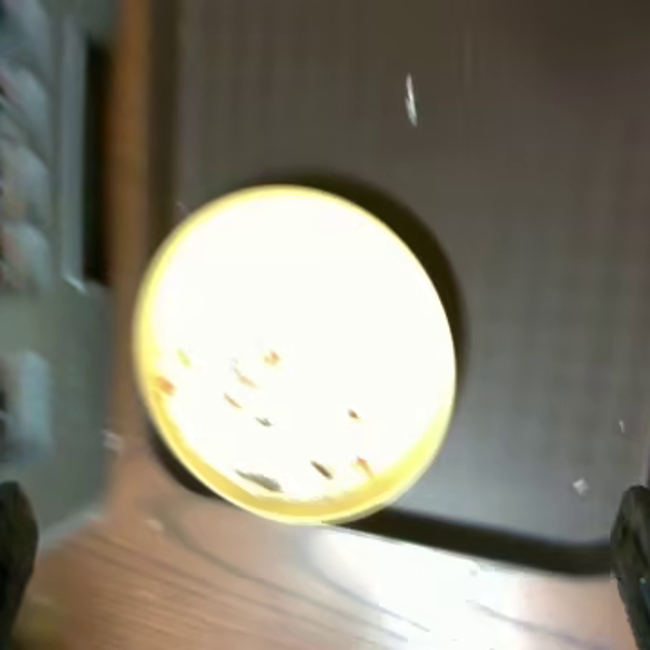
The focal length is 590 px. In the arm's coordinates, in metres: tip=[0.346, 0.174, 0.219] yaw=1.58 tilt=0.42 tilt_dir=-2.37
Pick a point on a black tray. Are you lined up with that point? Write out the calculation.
Black tray: pixel (551, 177)
Where the gripper would land: (444, 338)
Offset right in the picture ≈ 0.048 m
Offset up in the picture ≈ 0.081 m
Picture right, in the arm's axes = (cos(yaw), sin(yaw)) = (cos(1.58), sin(1.58)) = (-0.009, 1.000)
Picture up, in the arm's axes = (-sin(yaw), cos(yaw)) = (-1.000, -0.009)
Move = offset right · picture right + offset up · picture up = 0.048 · (-0.009, 1.000) + 0.081 · (-1.000, -0.009) = (-0.081, 0.047) m
Target = tip + move = (0.346, 0.174) + (-0.081, 0.047) = (0.265, 0.221) m
Distance to move = √((-0.081)² + 0.047²) = 0.094 m
Lined up (within 0.02 m)? 0.094 ≥ 0.02, so no
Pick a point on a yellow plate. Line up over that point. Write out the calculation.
Yellow plate: pixel (282, 260)
Where the gripper would land: (444, 338)
Offset right in the picture ≈ -0.092 m
Offset up in the picture ≈ 0.039 m
Picture right, in the arm's axes = (cos(yaw), sin(yaw)) = (cos(1.58), sin(1.58)) = (-0.009, 1.000)
Picture up, in the arm's axes = (-sin(yaw), cos(yaw)) = (-1.000, -0.009)
Move = offset right · picture right + offset up · picture up = -0.092 · (-0.009, 1.000) + 0.039 · (-1.000, -0.009) = (-0.038, -0.092) m
Target = tip + move = (0.346, 0.174) + (-0.038, -0.092) = (0.308, 0.082) m
Distance to move = √((-0.038)² + (-0.092)²) = 0.100 m
Lined up to begin with (within 0.02 m)? 0.100 ≥ 0.02, so no
